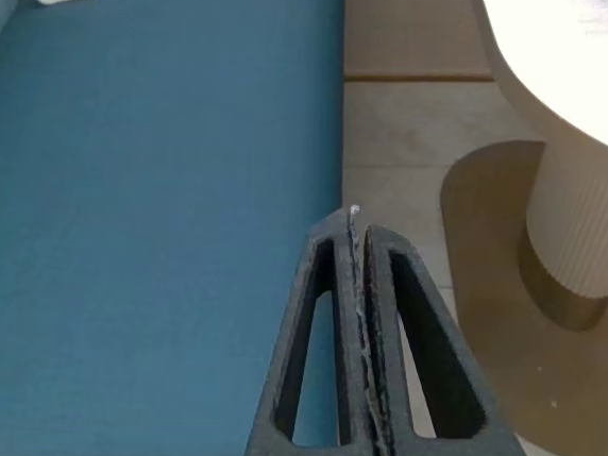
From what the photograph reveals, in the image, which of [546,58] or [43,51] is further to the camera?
[43,51]

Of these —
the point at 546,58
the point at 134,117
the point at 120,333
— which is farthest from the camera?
the point at 134,117

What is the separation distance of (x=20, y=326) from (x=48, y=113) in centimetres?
33.7

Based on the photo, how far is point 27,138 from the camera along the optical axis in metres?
0.83

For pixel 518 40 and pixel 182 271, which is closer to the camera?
pixel 518 40

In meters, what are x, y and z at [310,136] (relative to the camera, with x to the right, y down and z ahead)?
(0.007, -0.106, 0.811)

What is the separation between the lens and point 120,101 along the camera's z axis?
87.4cm

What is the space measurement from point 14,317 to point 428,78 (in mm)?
1174

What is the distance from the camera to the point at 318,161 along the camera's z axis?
0.79 m

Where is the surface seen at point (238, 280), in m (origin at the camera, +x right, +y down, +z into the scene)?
(-0.064, 0.050, 0.664)

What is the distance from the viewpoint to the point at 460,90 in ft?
5.06

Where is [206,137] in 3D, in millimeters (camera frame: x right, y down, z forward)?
(-115, -106, 815)

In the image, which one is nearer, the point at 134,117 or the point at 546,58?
the point at 546,58

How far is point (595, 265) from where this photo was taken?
39.41 inches

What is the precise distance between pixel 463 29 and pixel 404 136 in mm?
279

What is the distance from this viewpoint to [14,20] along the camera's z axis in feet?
3.38

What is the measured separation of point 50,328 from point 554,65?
0.48 meters

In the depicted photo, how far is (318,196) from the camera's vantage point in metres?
0.75

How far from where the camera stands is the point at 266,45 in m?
0.95

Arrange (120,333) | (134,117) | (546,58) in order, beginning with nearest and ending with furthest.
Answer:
(546,58) → (120,333) → (134,117)

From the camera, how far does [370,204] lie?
130.8 cm

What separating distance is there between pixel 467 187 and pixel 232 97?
567mm

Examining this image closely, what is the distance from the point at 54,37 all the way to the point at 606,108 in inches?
32.55
